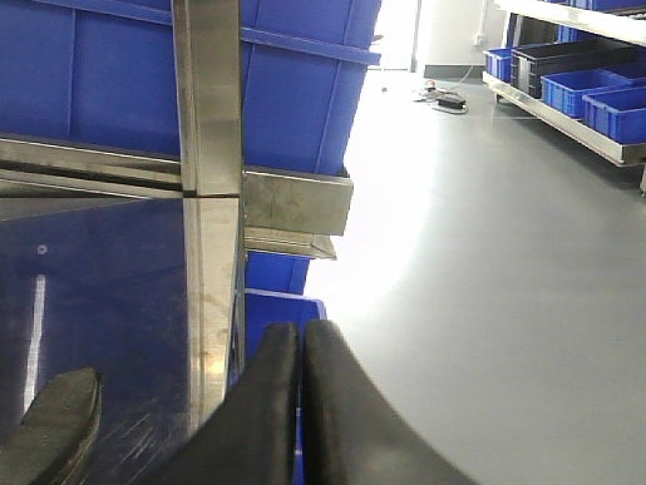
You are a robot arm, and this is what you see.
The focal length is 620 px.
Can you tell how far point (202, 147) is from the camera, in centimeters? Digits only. 63.2
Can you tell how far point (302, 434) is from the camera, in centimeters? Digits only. 11.0
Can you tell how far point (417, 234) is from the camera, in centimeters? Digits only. 275.5
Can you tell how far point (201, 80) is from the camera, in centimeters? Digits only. 60.2
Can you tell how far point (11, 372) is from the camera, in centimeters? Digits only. 37.4
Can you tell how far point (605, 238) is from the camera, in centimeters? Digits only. 276.6
